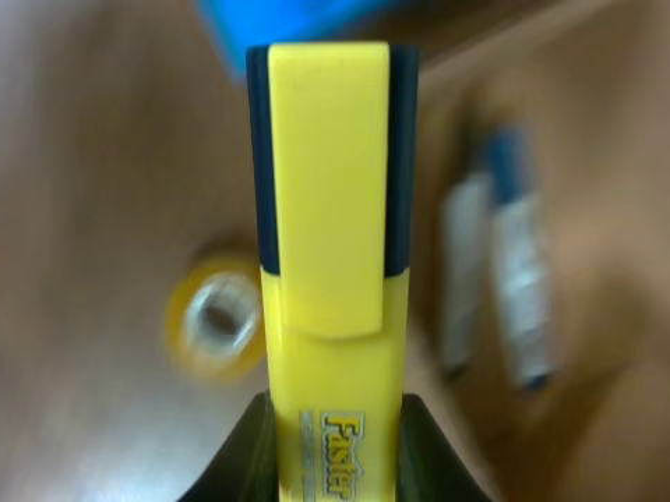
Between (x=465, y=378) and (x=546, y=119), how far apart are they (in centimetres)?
14.8

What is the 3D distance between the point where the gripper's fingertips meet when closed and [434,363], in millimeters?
165

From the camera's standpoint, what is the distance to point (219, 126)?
22.8 cm

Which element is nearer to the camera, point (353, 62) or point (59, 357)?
point (353, 62)

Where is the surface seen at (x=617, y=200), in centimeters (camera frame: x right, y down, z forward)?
(15.8, -2.8, 24.9)

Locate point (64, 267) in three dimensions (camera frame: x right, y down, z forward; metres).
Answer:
(-0.136, 0.008, 0.228)

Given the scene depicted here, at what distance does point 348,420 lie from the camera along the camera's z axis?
7.9cm

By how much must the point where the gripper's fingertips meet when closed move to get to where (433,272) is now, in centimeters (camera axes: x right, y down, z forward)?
(5.2, -2.3, 14.9)

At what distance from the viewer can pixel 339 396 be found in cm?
7.8

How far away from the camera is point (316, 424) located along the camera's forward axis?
80 mm

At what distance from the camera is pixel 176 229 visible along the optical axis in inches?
9.10

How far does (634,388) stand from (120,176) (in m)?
0.309

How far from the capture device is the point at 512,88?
23.8 cm

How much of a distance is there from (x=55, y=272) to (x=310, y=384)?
20.4 cm

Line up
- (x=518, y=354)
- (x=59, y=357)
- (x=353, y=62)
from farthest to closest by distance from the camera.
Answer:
(x=518, y=354) → (x=59, y=357) → (x=353, y=62)

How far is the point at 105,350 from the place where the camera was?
235mm

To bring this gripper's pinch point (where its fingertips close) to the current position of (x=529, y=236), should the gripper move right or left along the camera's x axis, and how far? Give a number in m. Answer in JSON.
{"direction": "right", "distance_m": 0.106}

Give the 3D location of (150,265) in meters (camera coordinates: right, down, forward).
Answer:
(-0.094, 0.008, 0.232)

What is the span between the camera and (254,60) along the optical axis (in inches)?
2.57

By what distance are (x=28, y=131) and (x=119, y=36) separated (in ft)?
0.210

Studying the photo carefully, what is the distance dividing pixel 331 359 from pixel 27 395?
23.0 centimetres

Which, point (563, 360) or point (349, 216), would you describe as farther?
point (563, 360)

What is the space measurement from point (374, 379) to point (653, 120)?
10.23 inches

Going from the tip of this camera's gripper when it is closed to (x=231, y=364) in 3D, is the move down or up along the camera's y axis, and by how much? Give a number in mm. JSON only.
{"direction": "down", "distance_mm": 22}

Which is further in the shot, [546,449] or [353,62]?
[546,449]

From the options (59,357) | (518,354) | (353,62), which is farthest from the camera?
(518,354)

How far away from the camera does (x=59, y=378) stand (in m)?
0.234
